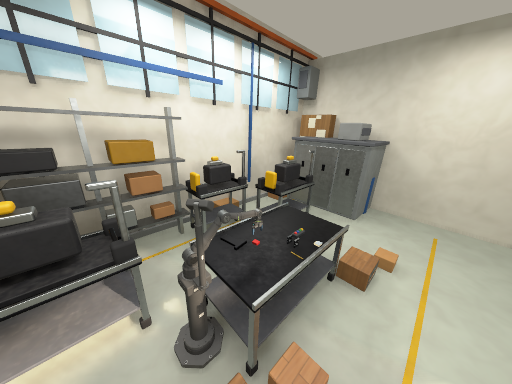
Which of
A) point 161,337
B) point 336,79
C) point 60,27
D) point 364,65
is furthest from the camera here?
point 336,79

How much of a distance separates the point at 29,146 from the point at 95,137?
67.6 centimetres

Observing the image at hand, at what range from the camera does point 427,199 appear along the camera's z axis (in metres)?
4.332

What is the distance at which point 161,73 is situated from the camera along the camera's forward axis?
3075mm

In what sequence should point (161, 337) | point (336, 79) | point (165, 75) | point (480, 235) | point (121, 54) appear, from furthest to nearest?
1. point (336, 79)
2. point (480, 235)
3. point (165, 75)
4. point (121, 54)
5. point (161, 337)

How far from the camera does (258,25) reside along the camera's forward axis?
401.0 cm

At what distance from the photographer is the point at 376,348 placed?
186.2cm

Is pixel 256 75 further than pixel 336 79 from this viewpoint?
No

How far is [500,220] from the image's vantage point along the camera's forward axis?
3.620 m

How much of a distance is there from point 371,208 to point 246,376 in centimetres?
504.0

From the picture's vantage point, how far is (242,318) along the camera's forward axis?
5.895 ft

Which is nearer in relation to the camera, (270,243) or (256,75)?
(270,243)

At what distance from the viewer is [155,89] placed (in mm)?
3075

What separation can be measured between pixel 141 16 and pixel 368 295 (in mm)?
5077

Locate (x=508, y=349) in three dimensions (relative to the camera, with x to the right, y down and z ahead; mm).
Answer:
(2588, 1614, 1897)

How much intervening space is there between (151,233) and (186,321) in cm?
212.5

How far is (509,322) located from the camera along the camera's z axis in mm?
2172

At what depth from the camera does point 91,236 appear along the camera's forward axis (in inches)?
79.07

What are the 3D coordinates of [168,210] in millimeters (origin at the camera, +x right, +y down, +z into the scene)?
(-1531, 324, 3239)

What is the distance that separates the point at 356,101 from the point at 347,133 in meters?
1.336

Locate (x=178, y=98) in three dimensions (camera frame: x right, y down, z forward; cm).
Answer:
(-142.7, -172.2, 340.9)

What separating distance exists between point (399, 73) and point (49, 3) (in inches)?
238.63

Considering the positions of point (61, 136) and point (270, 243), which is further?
point (61, 136)
